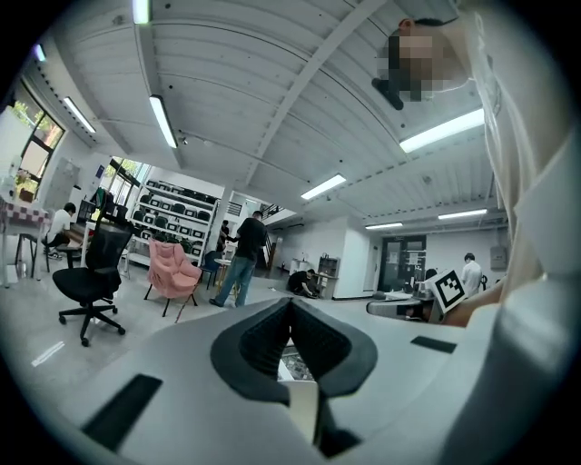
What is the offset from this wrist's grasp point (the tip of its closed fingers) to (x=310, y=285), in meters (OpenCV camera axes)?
(0.642, 1.663, 4.058)

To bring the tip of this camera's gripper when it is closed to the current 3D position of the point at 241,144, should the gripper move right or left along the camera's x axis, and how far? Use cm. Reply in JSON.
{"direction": "left", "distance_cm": 92.7}

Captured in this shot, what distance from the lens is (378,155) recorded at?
1.86 meters

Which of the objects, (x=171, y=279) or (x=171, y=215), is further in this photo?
(x=171, y=215)

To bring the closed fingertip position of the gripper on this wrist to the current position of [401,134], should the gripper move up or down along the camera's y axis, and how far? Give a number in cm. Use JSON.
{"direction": "up", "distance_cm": 140.3}

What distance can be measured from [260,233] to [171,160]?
10.630 feet

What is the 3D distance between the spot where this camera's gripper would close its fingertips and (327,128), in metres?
2.25

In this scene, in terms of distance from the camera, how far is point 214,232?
11.159 ft

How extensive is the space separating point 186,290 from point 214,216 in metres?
2.33

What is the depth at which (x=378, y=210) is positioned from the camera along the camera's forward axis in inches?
144.67

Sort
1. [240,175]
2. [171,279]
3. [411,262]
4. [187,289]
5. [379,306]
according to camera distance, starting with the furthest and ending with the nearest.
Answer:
[411,262] > [240,175] > [187,289] > [171,279] > [379,306]

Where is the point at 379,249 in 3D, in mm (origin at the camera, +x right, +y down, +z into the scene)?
(3745, 732, 5123)

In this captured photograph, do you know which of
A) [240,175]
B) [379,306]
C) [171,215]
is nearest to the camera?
[379,306]

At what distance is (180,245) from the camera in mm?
1946

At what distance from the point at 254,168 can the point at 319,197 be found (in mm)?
1995

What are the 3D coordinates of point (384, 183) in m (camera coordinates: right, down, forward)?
(1.870, -0.966, 2.302)

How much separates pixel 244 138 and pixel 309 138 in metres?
1.13

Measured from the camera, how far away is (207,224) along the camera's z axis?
2.96 meters

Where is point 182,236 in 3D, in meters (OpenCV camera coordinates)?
(-2.459, 0.109, 2.694)

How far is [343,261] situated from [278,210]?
318.9 cm

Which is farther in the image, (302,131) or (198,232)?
(198,232)

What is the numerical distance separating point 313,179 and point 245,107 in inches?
79.08

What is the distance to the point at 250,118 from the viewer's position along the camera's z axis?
1665 millimetres

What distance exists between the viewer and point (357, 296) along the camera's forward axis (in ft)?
14.34

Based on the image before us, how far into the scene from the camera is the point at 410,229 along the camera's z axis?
4180 mm

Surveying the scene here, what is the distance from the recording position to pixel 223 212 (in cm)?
354.6

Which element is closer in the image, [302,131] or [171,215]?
[302,131]
